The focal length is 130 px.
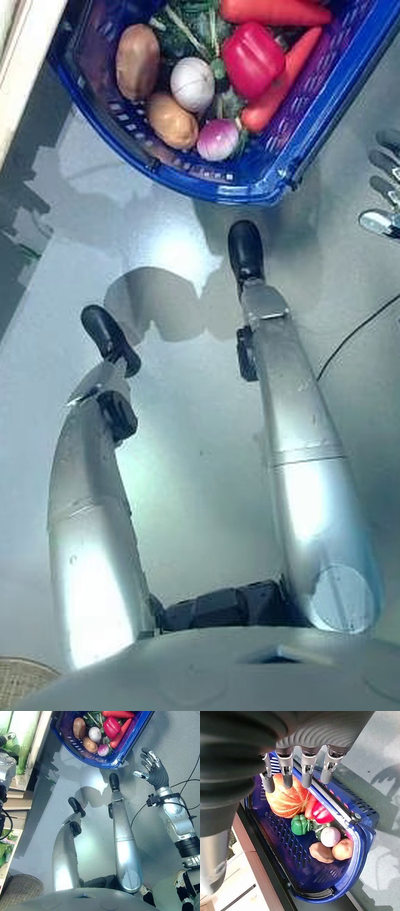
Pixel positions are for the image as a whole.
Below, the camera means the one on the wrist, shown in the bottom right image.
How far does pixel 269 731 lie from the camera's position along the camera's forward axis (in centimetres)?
5.7

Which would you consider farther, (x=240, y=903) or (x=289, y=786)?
(x=240, y=903)

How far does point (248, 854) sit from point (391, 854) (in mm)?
536

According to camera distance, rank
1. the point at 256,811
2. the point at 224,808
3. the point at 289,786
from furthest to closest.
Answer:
the point at 256,811 → the point at 289,786 → the point at 224,808

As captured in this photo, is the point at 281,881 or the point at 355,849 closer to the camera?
the point at 355,849

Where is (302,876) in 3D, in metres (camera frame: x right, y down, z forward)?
(0.009, 0.213, 0.419)

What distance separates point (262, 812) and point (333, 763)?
44.7 cm

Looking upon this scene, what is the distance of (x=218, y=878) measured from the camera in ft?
0.211

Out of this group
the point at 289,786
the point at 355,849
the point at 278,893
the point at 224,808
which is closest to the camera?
the point at 224,808

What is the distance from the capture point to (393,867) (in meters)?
0.535

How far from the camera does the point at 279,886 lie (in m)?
0.371

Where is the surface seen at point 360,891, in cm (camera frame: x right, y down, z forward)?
(29.2, 38.8, 63.6)

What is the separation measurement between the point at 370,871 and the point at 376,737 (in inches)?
21.55

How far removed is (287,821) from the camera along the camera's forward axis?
560 millimetres

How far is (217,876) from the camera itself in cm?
6.3

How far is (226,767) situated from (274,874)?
0.402 meters

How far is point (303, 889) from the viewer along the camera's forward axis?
1.219 ft

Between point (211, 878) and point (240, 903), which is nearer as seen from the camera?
point (211, 878)

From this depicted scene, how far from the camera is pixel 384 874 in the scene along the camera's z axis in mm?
560

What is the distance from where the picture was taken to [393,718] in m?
0.469

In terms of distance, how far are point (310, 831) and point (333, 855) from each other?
135mm

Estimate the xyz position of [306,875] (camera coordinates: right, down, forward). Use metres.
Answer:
(0.020, 0.211, 0.427)

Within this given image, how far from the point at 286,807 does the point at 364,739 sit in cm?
40.6
